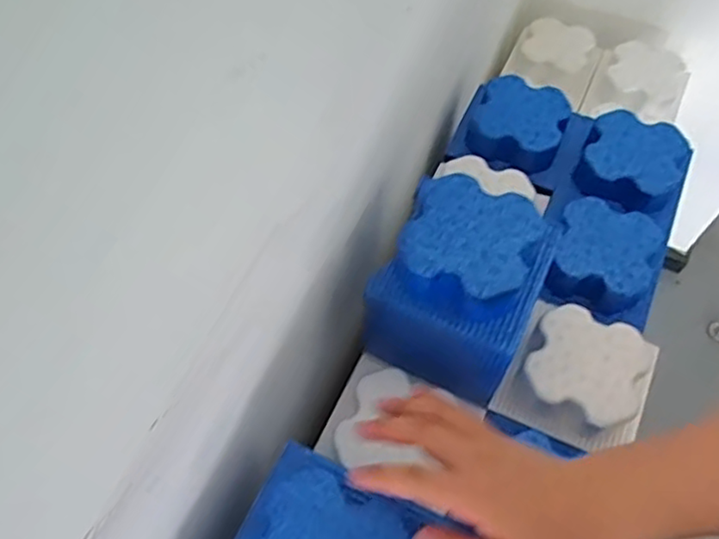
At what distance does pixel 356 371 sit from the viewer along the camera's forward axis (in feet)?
2.404

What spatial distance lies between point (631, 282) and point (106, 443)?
72.7 centimetres

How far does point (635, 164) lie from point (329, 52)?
0.705 m

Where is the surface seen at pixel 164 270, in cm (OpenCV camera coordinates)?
(-32.7, 0.2, 107.3)

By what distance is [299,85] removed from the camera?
52.53 inches

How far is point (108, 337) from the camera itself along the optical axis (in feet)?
3.226

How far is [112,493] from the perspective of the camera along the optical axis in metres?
0.872

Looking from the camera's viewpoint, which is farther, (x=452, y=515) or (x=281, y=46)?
(x=281, y=46)

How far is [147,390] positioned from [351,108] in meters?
0.754

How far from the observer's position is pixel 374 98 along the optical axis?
4.620ft

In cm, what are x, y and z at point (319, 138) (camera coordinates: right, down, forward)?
(-9.0, -28.9, 142.5)

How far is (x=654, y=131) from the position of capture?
84.1cm

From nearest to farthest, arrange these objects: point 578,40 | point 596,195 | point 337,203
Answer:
point 596,195, point 578,40, point 337,203

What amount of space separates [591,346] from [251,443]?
1.798 ft

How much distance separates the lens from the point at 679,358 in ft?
5.468

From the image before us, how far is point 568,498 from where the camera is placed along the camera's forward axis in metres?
0.416

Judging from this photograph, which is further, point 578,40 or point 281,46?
point 281,46

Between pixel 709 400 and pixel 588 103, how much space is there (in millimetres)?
939

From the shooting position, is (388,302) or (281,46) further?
(281,46)

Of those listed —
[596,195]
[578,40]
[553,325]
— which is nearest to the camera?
[553,325]

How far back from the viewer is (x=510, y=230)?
0.591 meters

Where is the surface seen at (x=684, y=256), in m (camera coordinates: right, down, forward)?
(0.812, -0.034, 1.653)

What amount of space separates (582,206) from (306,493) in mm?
504
